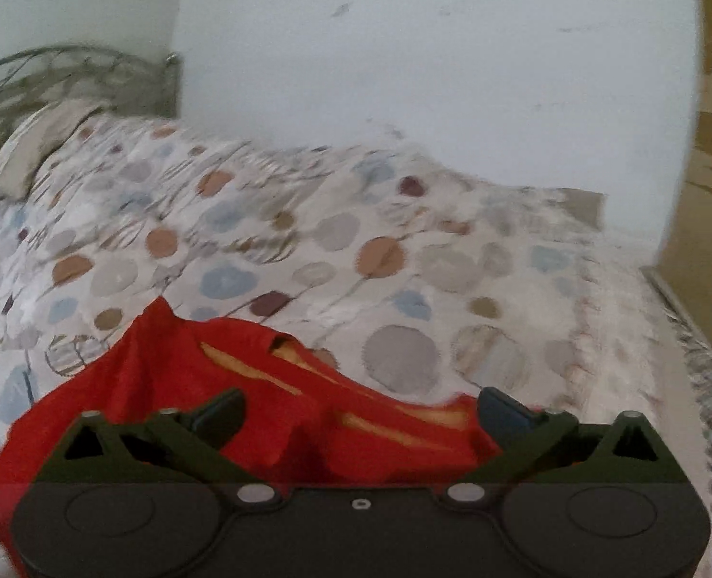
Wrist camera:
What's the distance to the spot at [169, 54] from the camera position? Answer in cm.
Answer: About 135.0 cm
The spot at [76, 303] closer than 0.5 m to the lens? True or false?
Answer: True
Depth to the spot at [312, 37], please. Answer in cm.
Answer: About 114.8 cm
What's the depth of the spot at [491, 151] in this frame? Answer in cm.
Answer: About 110.6 cm
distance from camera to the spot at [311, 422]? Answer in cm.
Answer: About 22.8 cm
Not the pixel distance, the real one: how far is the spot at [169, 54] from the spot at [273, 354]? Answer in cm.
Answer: About 186.7 cm
